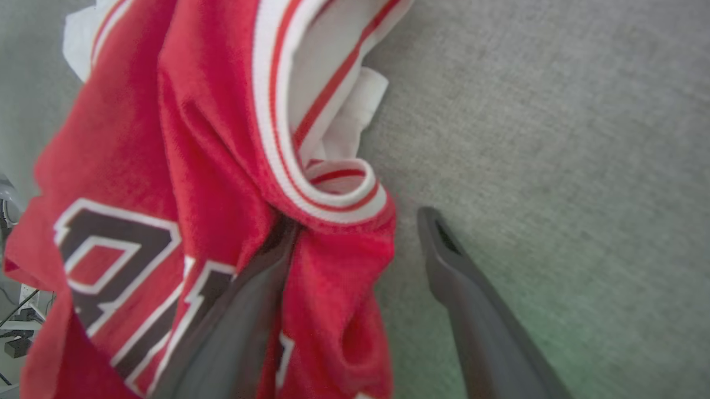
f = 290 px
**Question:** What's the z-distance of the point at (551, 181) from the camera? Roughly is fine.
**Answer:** 8 cm

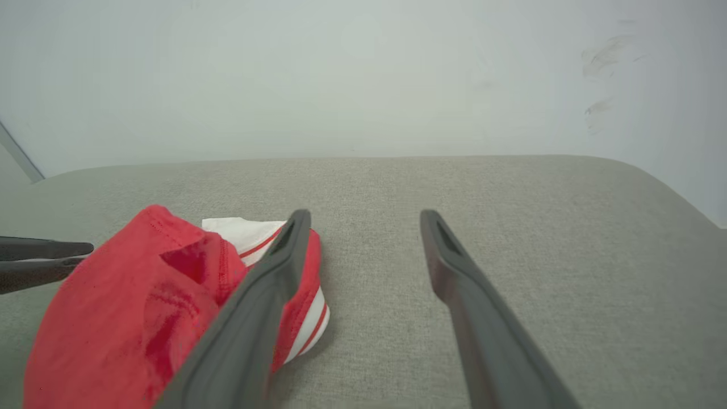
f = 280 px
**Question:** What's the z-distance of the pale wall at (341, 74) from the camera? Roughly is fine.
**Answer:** 53 cm

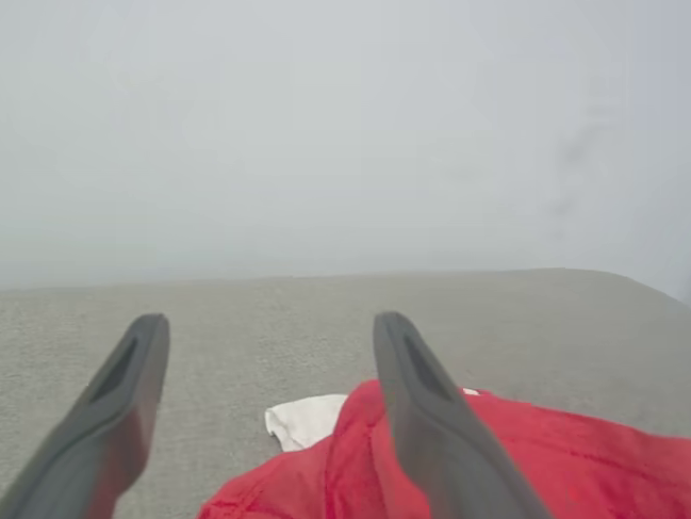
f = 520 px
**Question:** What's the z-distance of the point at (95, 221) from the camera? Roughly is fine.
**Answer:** 53 cm

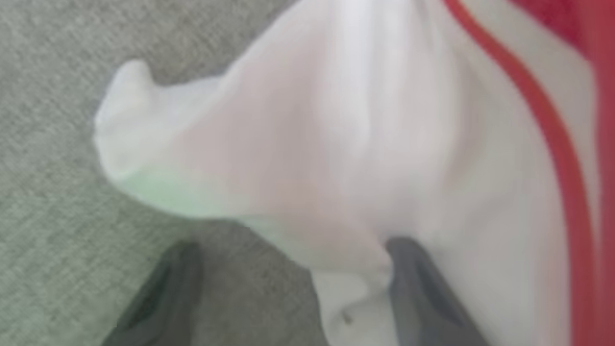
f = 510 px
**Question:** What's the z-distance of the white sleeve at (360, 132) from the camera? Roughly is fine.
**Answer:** 10 cm

